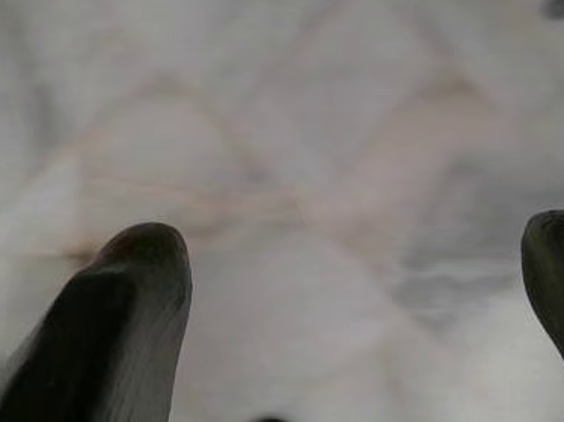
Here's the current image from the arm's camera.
- Depth to the spot at [410, 296], please.
- 65.4 cm
- camera to the spot at [349, 190] distance pls
- 71.1 cm
- The spot at [239, 238] from the spot at [410, 296], distance?
- 20.0 cm
- What's the distance to the spot at [239, 238] from the camera position?
- 68.8 cm
- How far away from the viewer does the spot at [382, 211] sit?
- 69.8 cm
